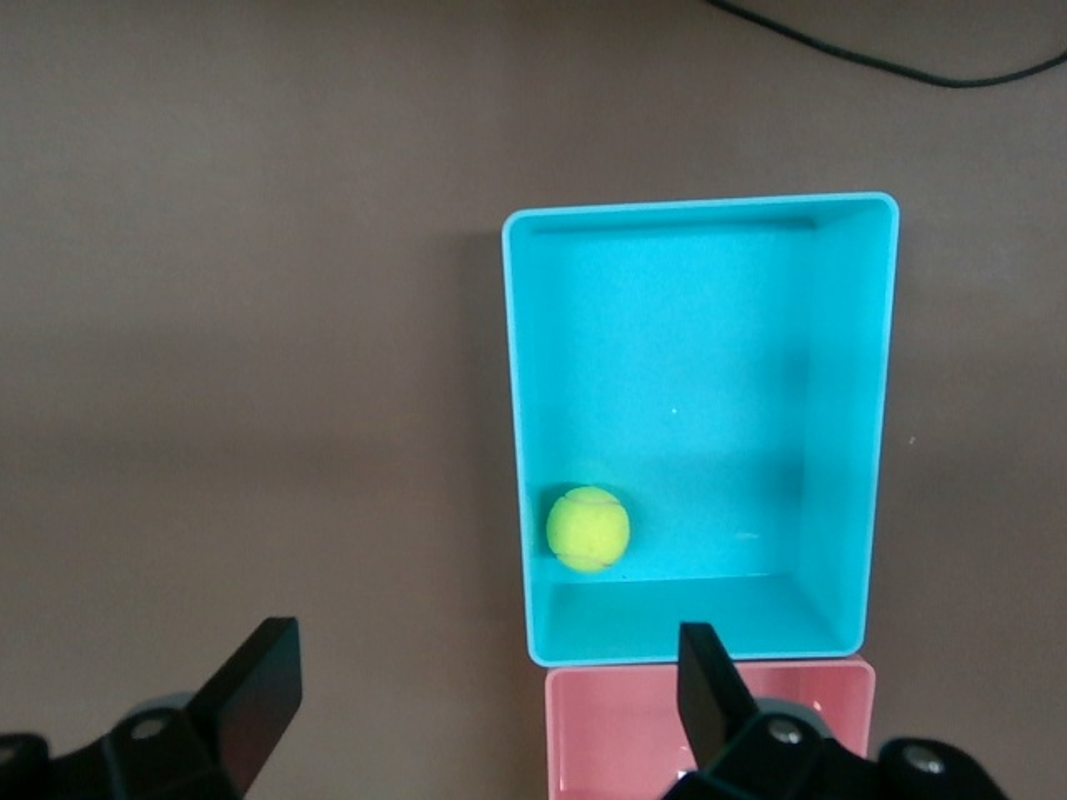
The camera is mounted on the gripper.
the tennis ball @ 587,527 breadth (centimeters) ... 7
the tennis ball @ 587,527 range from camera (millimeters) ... 488
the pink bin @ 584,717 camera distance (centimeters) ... 59
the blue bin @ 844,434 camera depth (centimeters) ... 46
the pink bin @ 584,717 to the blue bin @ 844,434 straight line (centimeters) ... 35
